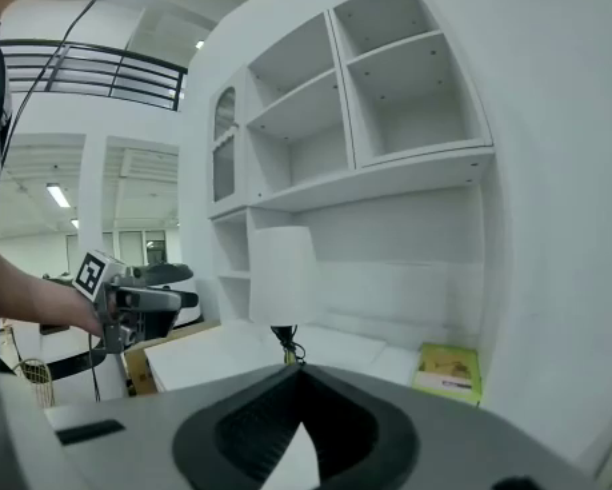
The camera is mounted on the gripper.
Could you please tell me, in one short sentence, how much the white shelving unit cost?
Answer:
I'm afraid I can't tell its price from a photo.
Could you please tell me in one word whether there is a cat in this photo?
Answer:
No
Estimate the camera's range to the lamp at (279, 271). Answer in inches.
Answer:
~13 inches
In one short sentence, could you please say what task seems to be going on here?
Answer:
Someone seems to be using hand-held grippers at a white desk, perhaps to handle the things on it.
